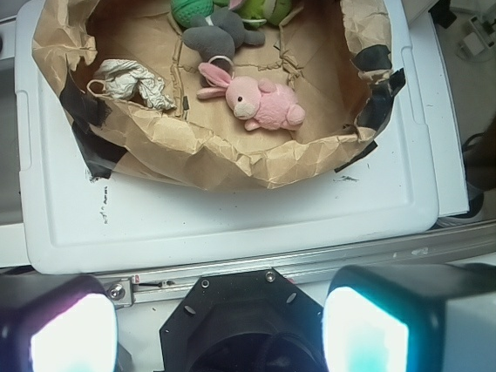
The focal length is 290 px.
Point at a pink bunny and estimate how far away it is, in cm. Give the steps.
Pixel: (264, 103)
Edge pixels: (201, 89), (304, 117)
Span in the image = sqrt((304 - 201)**2 + (117 - 89)**2) = 107 px
Actual span ~ 10.1 cm
Distance from the camera = focal length * actual span / span in the image = 290 * 10.1 / 107 = 27.4 cm
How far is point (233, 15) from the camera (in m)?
0.256
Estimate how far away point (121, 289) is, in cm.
27.8
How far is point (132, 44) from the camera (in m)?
0.291
